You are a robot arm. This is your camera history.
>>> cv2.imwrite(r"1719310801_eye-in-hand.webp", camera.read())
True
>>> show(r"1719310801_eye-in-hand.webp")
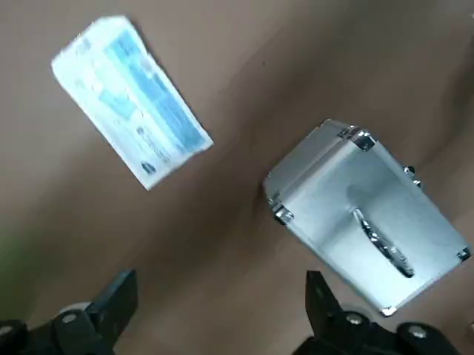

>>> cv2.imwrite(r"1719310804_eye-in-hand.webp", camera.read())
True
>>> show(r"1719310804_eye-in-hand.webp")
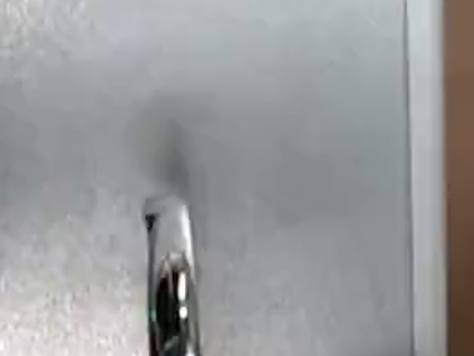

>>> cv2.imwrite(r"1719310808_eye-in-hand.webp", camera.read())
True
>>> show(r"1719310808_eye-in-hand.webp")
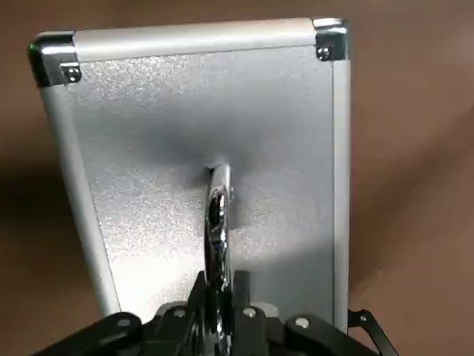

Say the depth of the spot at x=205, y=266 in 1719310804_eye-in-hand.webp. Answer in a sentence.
Its depth is about 18.0 cm.
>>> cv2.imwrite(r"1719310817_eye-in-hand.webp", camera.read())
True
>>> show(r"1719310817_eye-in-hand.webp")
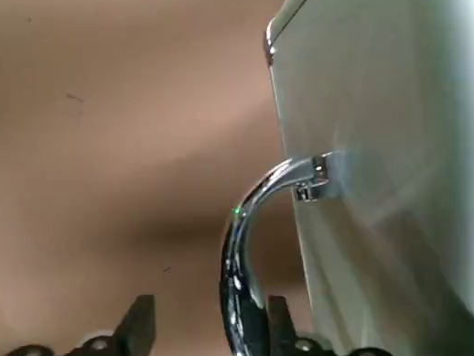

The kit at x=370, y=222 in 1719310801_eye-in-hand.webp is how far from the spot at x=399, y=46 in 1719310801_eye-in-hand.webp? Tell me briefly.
Estimated: 29.2 cm.
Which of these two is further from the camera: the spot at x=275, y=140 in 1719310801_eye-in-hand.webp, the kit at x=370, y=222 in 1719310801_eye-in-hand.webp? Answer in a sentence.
The farther one is the spot at x=275, y=140 in 1719310801_eye-in-hand.webp.
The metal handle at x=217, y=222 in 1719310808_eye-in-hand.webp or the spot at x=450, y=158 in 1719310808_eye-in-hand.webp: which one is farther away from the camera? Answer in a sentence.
I think the spot at x=450, y=158 in 1719310808_eye-in-hand.webp.
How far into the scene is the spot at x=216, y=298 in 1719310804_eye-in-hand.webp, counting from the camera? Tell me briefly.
Somewhere near 18.3 cm.
